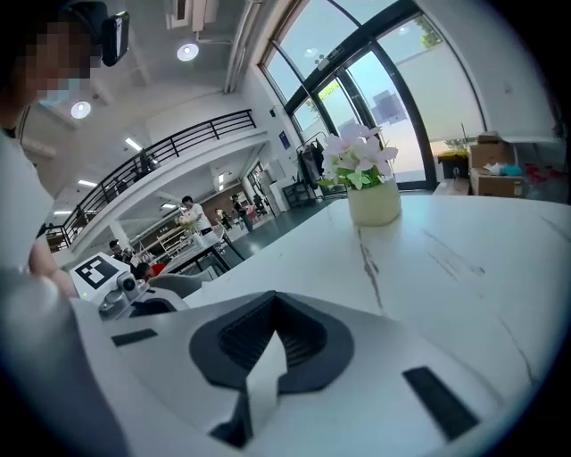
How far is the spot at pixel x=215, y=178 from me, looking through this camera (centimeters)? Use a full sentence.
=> The estimated depth of the spot at pixel x=215, y=178 from the camera is 422cm.
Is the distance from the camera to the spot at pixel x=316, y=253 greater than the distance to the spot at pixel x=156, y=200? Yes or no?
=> No.
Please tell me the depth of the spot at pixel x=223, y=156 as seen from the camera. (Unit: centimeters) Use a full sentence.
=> The photo places the spot at pixel x=223, y=156 at a depth of 353cm.
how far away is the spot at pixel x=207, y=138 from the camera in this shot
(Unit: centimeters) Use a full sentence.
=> From where the picture was taken, the spot at pixel x=207, y=138 is about 318cm away.
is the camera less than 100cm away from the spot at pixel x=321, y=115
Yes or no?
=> No.
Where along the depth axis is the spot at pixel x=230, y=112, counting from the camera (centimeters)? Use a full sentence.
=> From where the picture was taken, the spot at pixel x=230, y=112 is about 327cm away.
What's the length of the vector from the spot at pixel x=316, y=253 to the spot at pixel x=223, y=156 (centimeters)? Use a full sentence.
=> A string stretched from the spot at pixel x=316, y=253 to the spot at pixel x=223, y=156 would measure 427cm.
